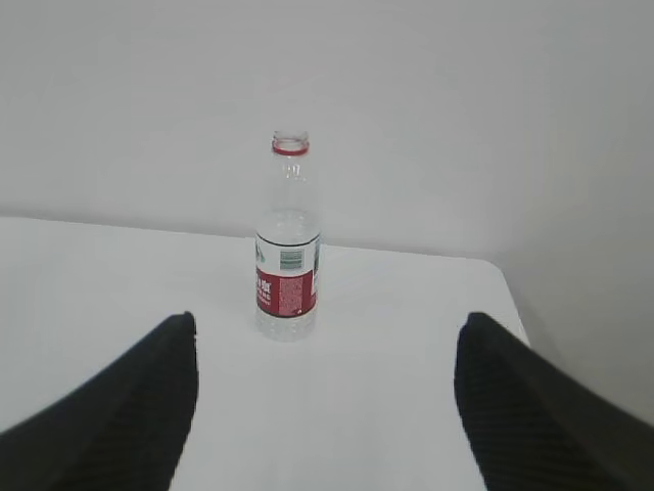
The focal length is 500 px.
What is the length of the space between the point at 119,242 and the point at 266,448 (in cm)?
35.3

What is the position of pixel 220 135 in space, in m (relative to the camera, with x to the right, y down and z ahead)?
(-0.135, -0.113, 0.622)

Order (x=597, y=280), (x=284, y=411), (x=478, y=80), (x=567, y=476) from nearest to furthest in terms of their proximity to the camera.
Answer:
(x=567, y=476)
(x=284, y=411)
(x=478, y=80)
(x=597, y=280)

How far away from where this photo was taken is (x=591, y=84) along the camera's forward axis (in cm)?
55.9

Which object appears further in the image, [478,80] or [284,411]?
[478,80]

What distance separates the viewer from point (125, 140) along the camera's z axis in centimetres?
63.4

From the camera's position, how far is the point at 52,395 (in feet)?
1.473

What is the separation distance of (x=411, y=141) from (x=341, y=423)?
1.098ft

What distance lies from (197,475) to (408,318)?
0.269 metres

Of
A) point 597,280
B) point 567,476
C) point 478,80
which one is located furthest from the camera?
point 597,280

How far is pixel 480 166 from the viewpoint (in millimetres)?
621

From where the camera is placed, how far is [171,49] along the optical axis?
56.8cm

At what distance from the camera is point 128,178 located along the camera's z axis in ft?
2.177

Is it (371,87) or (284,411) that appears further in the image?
(371,87)

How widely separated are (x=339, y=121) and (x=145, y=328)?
0.319 meters

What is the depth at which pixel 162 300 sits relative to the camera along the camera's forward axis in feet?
1.842

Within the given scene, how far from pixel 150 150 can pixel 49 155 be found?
0.441 ft

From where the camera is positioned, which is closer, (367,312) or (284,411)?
(284,411)

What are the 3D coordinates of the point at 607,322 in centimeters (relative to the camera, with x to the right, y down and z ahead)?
(40.5, 13.9, 73.6)

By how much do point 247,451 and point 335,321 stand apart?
174mm

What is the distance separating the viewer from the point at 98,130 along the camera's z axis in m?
0.628

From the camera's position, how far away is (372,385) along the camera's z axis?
1.576ft

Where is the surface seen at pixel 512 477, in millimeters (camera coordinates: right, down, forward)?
(33, 45, 90)
